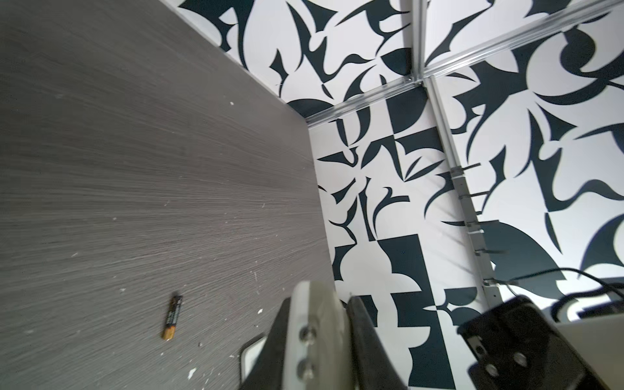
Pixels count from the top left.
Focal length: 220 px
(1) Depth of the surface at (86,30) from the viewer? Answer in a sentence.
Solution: That's 25.1 centimetres.
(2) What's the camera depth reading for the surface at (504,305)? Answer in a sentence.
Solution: I'd estimate 17.4 centimetres.
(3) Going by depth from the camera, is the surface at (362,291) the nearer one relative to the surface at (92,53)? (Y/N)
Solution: N
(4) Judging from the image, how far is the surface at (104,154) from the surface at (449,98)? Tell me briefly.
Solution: Roughly 84.3 centimetres in a straight line.
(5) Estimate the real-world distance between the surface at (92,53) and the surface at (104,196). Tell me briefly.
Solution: 15.8 centimetres or so.
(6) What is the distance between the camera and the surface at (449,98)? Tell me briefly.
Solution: Roughly 71.0 centimetres from the viewpoint.
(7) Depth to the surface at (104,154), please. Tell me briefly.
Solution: 24.0 centimetres or so.
